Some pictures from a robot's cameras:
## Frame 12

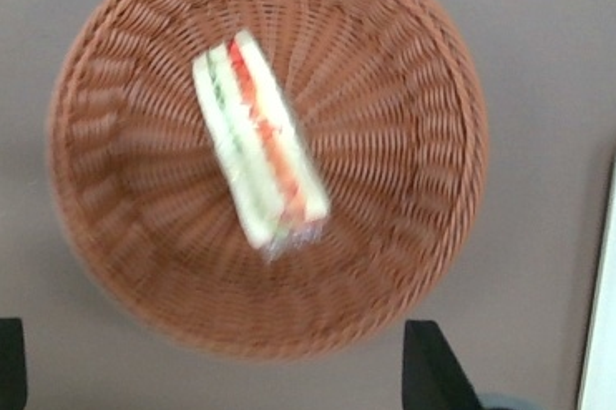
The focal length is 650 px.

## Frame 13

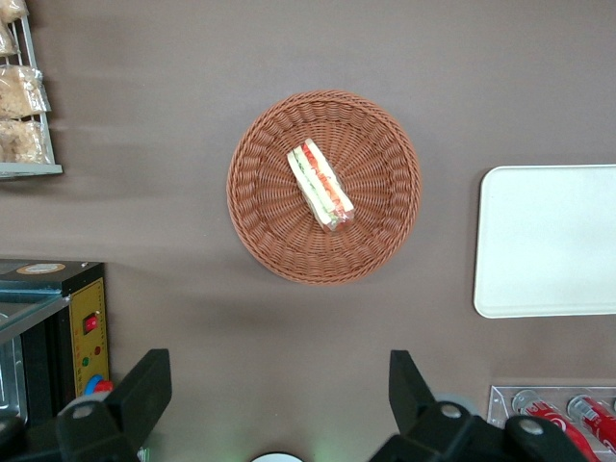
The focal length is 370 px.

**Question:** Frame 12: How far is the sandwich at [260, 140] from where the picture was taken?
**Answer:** 39.0 centimetres

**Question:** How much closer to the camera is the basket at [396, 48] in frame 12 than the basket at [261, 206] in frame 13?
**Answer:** 15.2 centimetres

